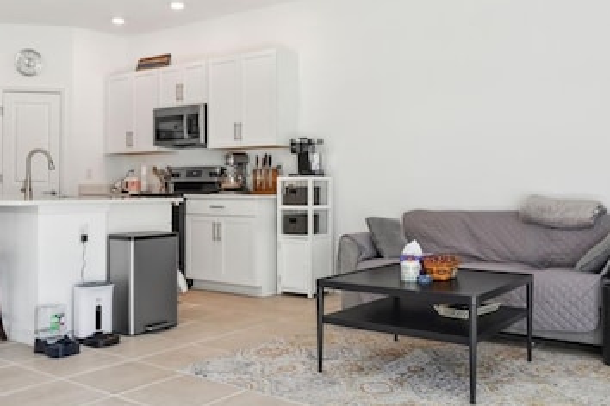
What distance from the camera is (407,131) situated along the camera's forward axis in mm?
5508

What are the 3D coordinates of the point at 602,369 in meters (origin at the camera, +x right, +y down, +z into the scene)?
(1.60, 0.89, 3.44)

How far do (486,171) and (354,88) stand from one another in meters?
1.49

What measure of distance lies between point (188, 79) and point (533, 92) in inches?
141

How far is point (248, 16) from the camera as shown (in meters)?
6.54

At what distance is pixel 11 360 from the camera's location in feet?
12.2

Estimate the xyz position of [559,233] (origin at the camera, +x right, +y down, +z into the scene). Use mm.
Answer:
(1735, 205, 4359)

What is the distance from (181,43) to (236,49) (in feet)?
2.87

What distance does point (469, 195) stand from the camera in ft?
16.9

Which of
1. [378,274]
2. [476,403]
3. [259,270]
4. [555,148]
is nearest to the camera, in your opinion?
[476,403]

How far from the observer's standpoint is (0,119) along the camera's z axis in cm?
715

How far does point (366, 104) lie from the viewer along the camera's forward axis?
577cm

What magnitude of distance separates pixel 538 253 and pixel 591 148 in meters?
0.87

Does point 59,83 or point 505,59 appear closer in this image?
point 505,59

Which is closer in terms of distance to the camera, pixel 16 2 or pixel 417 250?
pixel 417 250

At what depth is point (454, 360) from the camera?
3601 millimetres

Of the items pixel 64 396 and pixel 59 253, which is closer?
pixel 64 396

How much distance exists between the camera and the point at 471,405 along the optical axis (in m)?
2.87

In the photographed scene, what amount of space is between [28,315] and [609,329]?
11.3ft

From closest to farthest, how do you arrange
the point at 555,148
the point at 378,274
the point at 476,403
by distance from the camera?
the point at 476,403 < the point at 378,274 < the point at 555,148

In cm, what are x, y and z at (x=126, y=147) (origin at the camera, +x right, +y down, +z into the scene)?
(-204, -64, 741)

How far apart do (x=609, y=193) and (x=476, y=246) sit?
0.99m

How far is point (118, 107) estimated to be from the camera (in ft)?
24.5
